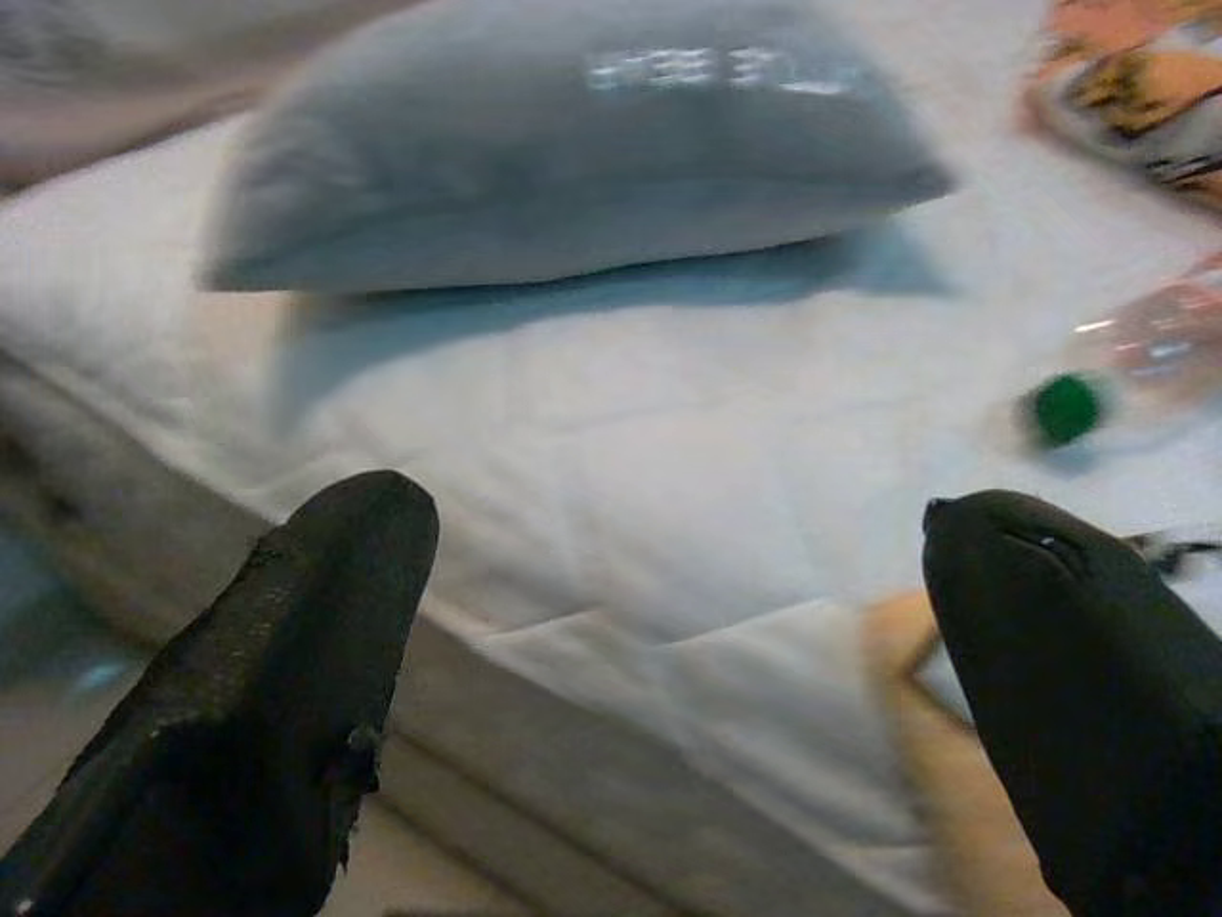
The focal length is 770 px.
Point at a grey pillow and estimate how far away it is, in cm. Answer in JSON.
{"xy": [556, 144], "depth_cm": 38.9}
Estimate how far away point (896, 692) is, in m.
0.290
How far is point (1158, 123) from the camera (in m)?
0.489
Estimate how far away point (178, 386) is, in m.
0.493
